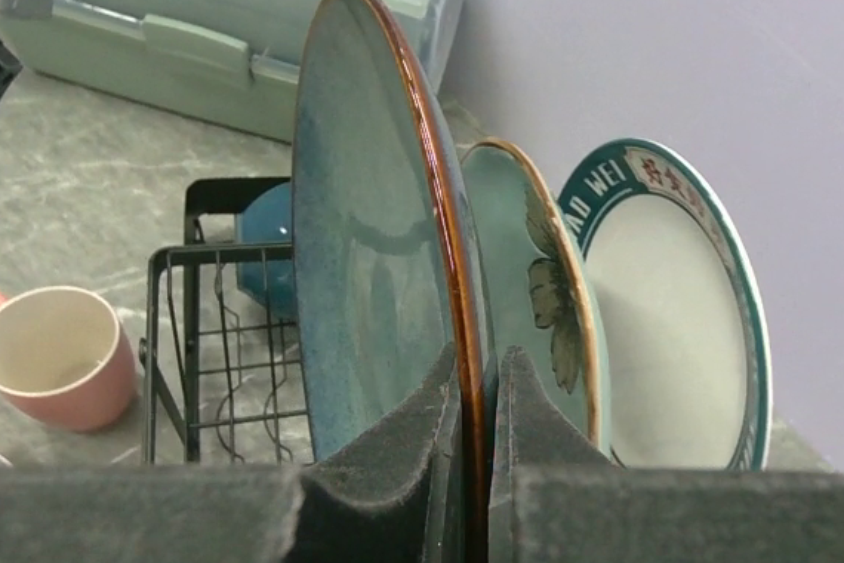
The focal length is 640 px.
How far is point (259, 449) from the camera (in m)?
0.526
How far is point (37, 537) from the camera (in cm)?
3.1
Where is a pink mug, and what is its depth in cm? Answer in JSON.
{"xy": [55, 357], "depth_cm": 49.5}
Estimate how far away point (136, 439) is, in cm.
50.4
